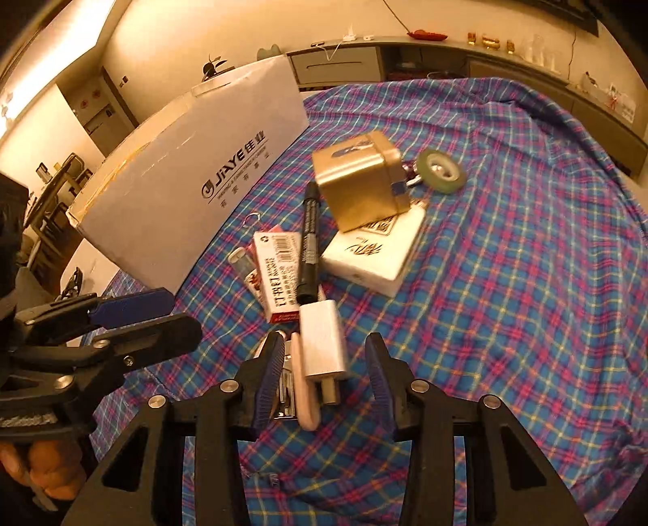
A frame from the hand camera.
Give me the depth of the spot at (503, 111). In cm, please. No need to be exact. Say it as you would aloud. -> Twenty-one centimetres.
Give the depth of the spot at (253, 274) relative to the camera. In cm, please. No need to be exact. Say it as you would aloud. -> Nineteen centimetres.
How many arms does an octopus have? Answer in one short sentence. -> An octopus has eight arms.
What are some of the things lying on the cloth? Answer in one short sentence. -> There is a gold box, a roll of tape, a black marker, some white boxes and a white plug-like block.
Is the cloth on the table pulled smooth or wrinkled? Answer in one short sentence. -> The cloth is wrinkled.
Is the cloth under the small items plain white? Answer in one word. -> No
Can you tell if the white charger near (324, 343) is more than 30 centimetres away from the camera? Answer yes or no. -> No.
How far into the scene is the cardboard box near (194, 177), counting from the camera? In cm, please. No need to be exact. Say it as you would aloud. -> Eighteen centimetres.
